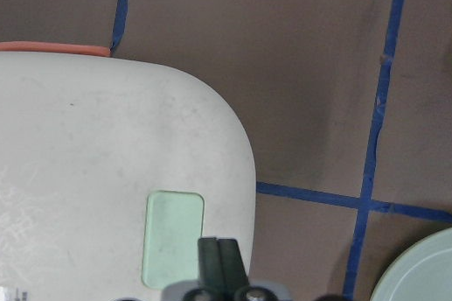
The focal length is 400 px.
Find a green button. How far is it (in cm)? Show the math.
Pixel: (174, 213)
Opposite edges: (169, 284), (176, 191)
Apparent size = √((176 − 169)² + (284 − 191)²) = 93 px
Real size ≈ 4.3 cm
Depth = focal length × real size / apparent size = 400 × 4.3 / 93 = 18.5 cm
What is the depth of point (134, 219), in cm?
18.3
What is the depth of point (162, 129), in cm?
18.3
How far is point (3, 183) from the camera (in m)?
0.181
